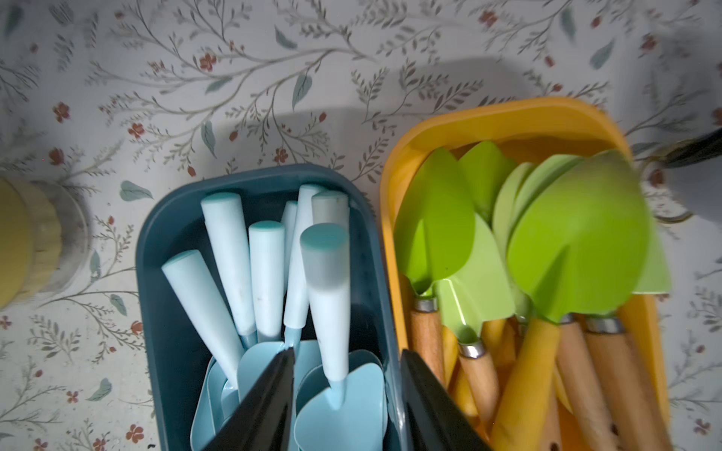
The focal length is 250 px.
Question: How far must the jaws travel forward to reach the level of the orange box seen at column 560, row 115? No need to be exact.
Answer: Still 125 mm.

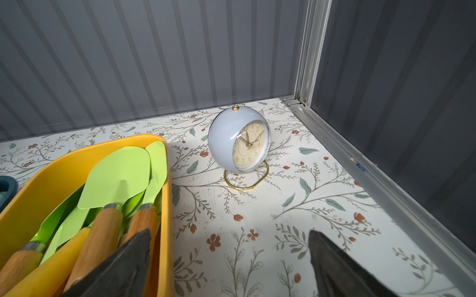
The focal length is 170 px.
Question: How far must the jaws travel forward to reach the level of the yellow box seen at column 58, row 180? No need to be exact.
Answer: Still 116 mm.

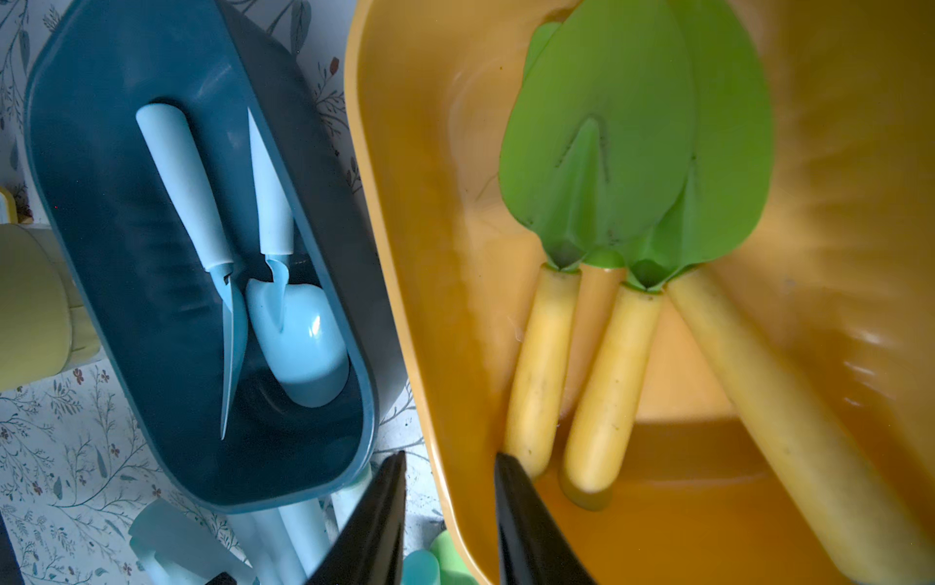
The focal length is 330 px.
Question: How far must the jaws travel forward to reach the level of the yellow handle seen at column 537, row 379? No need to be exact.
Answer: Still 51 mm.

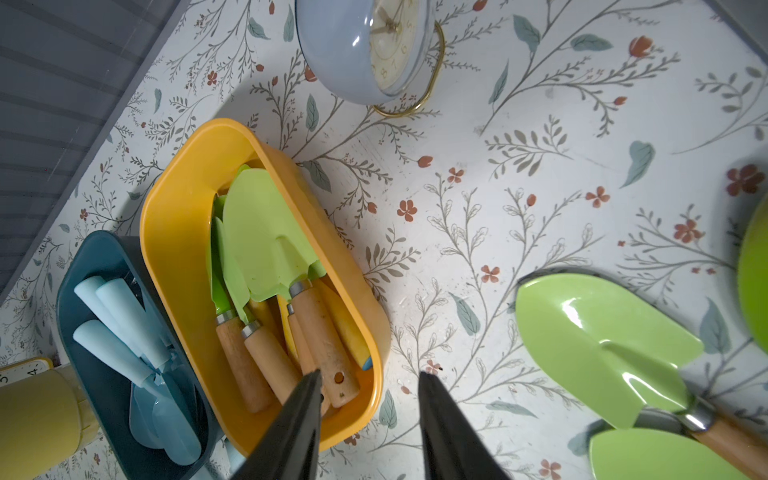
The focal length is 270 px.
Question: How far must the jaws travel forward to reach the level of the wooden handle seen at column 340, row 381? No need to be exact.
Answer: Still 65 mm.

